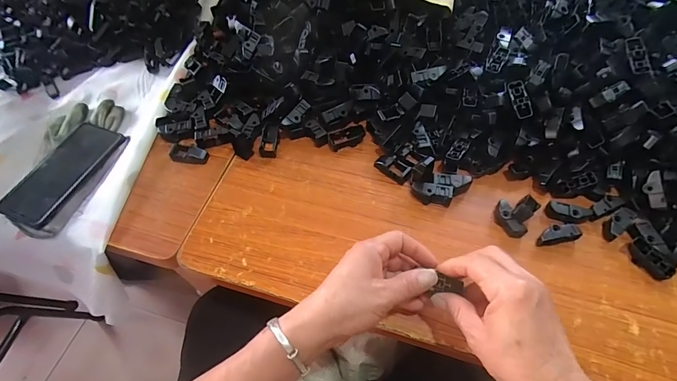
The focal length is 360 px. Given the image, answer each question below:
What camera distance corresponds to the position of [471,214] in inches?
17.55

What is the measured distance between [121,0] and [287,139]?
402mm

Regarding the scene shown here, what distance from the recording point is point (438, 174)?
453mm

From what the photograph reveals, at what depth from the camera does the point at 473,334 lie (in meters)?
0.293

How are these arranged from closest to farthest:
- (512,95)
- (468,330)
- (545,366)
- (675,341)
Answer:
(545,366)
(468,330)
(675,341)
(512,95)

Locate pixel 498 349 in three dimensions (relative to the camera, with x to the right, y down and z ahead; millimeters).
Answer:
(121, 119, 272)

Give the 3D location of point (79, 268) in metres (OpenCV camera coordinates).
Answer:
(-0.321, 0.097, 0.448)

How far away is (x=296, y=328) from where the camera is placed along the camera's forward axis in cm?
29.5

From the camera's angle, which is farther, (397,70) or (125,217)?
(397,70)

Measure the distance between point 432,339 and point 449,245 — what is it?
111 mm

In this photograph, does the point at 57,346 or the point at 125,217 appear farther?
the point at 57,346

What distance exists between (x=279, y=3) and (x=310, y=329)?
472 millimetres

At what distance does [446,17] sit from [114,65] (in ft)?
1.839

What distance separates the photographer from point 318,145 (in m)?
0.514

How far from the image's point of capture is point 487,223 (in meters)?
0.438

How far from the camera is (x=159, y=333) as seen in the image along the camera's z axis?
1030 mm

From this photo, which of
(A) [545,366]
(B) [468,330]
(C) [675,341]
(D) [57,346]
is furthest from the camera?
(D) [57,346]

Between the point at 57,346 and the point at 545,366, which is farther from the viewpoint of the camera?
the point at 57,346

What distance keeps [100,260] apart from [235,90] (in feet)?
0.950

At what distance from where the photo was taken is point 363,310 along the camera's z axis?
304 mm

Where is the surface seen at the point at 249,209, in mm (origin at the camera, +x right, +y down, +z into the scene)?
(-113, 25, 459)

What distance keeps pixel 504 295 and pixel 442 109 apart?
11.78 inches

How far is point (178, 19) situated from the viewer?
639 millimetres
